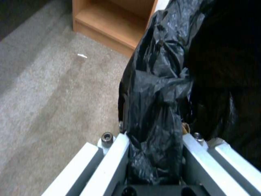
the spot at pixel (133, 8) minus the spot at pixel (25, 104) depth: 43.4 cm
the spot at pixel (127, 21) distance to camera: 85.3 cm
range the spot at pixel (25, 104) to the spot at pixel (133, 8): 76.4 cm
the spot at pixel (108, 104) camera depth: 59.6 cm
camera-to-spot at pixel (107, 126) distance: 54.6 cm
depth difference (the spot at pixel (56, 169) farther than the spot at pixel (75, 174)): 35.3 cm
